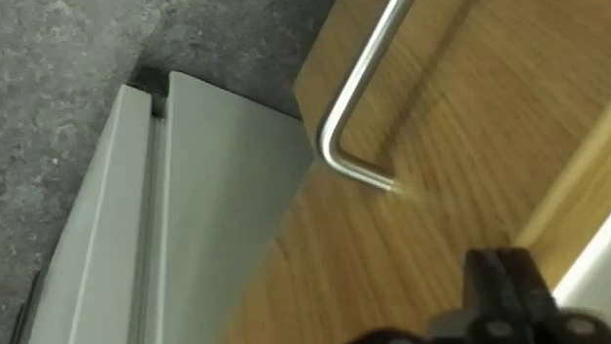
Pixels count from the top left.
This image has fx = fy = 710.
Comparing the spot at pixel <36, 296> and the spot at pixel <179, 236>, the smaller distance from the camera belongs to the spot at pixel <179, 236>.
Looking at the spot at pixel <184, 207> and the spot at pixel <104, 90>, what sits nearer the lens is the spot at pixel <184, 207>.
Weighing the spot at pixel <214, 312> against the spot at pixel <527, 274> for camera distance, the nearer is the spot at pixel <527, 274>.
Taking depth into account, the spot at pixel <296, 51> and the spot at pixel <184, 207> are 40.3 centimeters apart.
